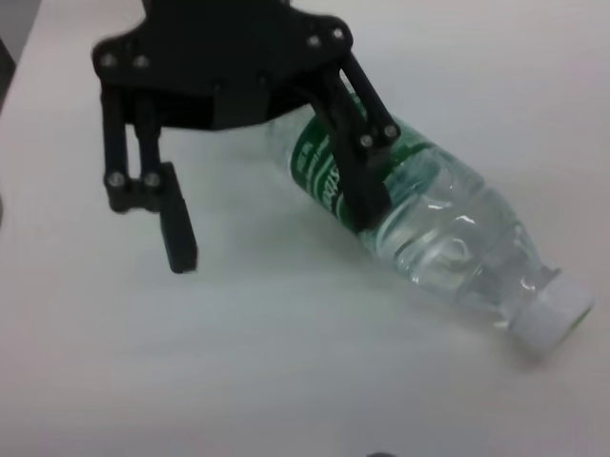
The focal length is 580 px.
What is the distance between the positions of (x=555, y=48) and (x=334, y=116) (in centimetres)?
26.5

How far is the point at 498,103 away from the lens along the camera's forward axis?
0.365 metres

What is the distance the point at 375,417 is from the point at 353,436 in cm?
1.3

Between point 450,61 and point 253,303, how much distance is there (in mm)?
221

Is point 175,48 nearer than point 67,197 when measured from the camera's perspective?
Yes

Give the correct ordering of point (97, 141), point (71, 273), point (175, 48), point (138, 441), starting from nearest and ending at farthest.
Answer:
1. point (175, 48)
2. point (138, 441)
3. point (71, 273)
4. point (97, 141)

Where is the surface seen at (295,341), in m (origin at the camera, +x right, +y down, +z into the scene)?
(-0.007, 0.053, 0.272)

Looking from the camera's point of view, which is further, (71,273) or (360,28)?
(360,28)

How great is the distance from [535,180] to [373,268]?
10.9 cm

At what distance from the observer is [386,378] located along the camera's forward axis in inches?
10.22

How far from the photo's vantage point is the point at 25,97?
1.291ft

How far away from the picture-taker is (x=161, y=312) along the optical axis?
0.937 feet

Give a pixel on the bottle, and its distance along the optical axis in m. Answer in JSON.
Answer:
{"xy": [419, 219], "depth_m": 0.251}

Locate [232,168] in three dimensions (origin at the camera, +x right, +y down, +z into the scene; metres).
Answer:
(-0.047, -0.037, 0.344)

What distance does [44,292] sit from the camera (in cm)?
29.6

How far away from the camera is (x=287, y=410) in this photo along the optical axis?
253 millimetres

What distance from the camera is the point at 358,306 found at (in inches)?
11.13

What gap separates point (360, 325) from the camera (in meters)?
0.276
